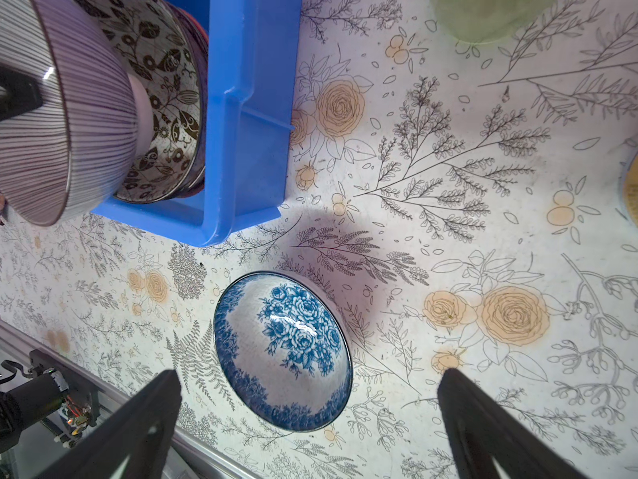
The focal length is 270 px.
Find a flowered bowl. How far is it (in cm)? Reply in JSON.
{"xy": [280, 341], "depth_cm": 24.7}
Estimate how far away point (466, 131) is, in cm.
17.5
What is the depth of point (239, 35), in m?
0.124
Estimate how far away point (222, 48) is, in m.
0.128
